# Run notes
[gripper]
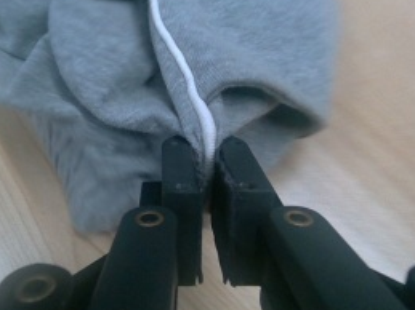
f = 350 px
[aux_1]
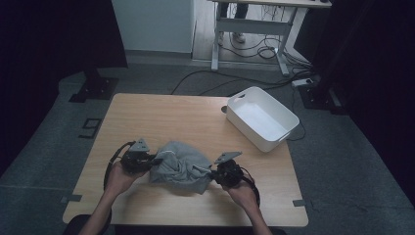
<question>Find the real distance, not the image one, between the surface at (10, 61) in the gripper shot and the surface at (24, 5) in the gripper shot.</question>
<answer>about 2.8 centimeters</answer>
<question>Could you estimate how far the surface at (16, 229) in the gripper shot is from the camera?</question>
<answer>about 15.0 centimeters</answer>
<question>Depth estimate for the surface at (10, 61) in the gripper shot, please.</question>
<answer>about 16.1 centimeters</answer>
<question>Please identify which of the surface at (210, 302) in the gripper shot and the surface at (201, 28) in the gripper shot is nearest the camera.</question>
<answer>the surface at (201, 28) in the gripper shot</answer>
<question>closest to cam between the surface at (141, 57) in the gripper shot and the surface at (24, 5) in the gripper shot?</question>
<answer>the surface at (141, 57) in the gripper shot</answer>
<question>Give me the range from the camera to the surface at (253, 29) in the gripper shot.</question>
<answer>about 11.6 centimeters</answer>
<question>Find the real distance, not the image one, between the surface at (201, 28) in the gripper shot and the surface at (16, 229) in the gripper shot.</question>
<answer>about 11.9 centimeters</answer>
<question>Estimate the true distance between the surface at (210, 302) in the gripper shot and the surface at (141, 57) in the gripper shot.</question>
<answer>about 9.7 centimeters</answer>
